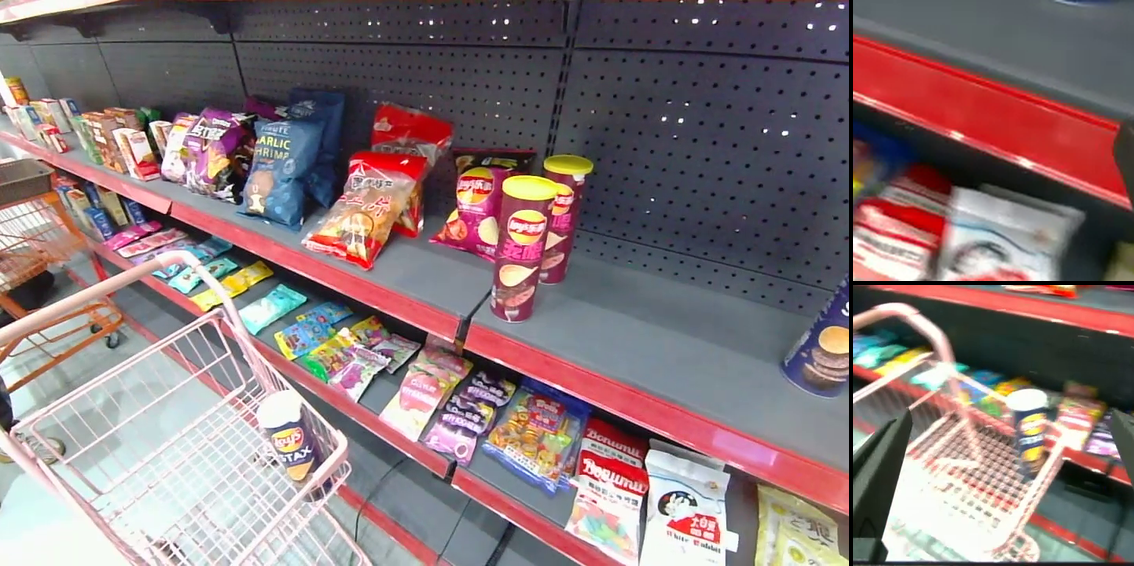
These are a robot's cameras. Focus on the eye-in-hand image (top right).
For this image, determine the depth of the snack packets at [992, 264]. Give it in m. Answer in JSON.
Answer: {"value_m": 0.657}
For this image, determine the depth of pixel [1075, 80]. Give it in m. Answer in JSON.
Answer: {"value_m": 0.311}
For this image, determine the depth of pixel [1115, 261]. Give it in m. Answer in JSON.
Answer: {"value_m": 0.731}
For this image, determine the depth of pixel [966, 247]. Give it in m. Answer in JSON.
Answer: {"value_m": 0.668}
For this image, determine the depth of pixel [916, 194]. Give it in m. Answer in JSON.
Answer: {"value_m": 0.771}
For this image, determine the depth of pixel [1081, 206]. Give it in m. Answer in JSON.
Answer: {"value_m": 0.778}
